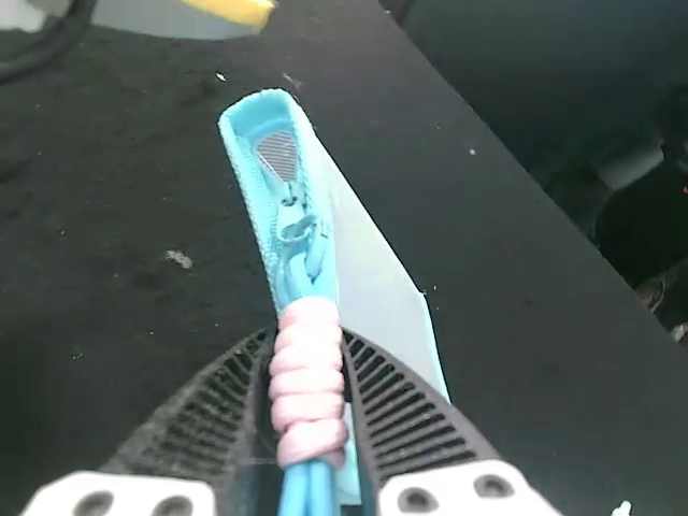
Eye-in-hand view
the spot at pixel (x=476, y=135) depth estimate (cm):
44.2
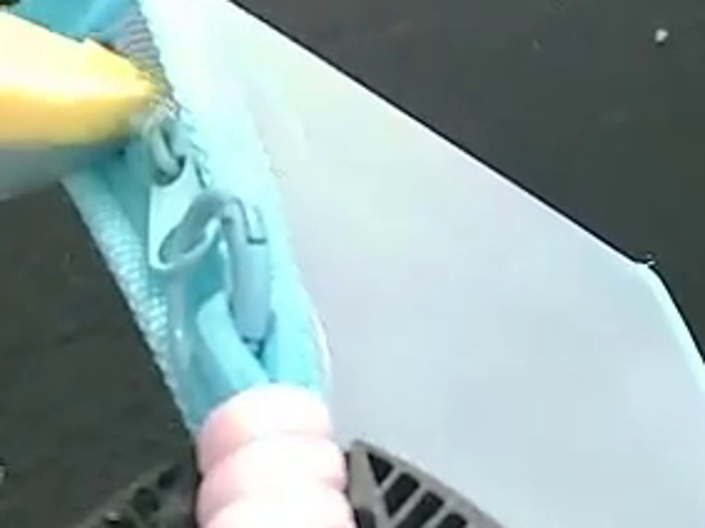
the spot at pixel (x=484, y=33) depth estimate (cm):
39.3
